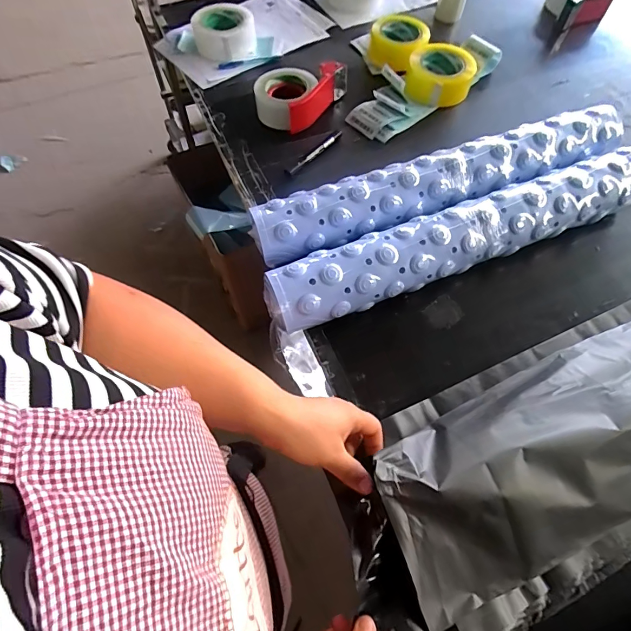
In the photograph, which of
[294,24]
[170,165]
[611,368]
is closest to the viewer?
[611,368]

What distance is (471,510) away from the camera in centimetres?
35.1

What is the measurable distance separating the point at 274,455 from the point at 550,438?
0.988 m

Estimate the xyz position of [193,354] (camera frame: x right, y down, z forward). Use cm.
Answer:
(-10.8, 3.5, 35.3)

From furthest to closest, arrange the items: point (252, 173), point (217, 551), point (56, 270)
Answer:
point (252, 173), point (56, 270), point (217, 551)

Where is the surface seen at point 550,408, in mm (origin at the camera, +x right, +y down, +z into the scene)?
(234, 93, 399)

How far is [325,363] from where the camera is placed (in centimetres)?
52.4

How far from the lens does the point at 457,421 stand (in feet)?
1.375

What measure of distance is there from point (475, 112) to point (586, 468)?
0.690 metres

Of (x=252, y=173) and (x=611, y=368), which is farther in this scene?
(x=252, y=173)

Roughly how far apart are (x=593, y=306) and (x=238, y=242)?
3.069ft

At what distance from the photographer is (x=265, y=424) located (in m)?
0.365

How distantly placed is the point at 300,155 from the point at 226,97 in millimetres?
226

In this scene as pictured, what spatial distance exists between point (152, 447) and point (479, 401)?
13.70 inches

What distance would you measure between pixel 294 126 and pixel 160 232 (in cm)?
119.7

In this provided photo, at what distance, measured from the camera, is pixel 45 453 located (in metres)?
0.176

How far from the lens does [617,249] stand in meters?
0.634

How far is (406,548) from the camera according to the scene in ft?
1.159

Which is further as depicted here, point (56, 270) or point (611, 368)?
point (611, 368)

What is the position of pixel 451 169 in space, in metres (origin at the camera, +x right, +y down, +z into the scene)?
(0.196, -0.211, 0.578)

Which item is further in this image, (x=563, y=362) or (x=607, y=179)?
(x=607, y=179)

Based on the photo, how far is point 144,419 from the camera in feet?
0.751

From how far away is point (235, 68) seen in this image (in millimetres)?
802
